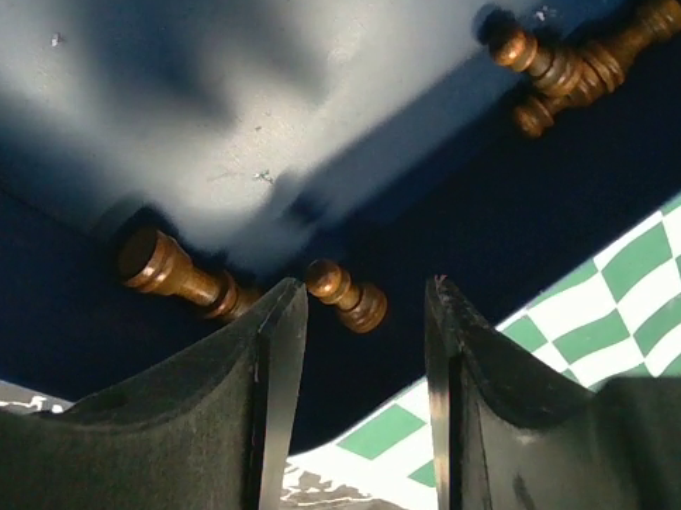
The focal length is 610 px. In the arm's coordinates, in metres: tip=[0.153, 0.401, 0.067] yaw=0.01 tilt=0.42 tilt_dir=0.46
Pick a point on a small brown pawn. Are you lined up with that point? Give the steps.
Small brown pawn: pixel (359, 301)
Going straight down, the gripper lands at: (305, 180)
Gap right in the picture ≈ 0.007 m
Gap up in the picture ≈ -0.028 m
Picture right, in the arm's axes = (cos(yaw), sin(yaw)) = (cos(0.01), sin(0.01)) = (1.000, 0.010)
Picture up, in the arm's axes = (-sin(yaw), cos(yaw)) = (-0.010, 1.000)
Move = gap right × picture right + gap up × picture up = 0.007 × (1.000, 0.010) + (-0.028) × (-0.010, 1.000) = (0.007, -0.028) m
New position = tip + move = (0.153, 0.401) + (0.007, -0.028) = (0.160, 0.373) m
Length of the move = √(0.007² + (-0.028)²) = 0.029 m
Lined up (within 0.02 m)? 0.029 ≥ 0.02, so no
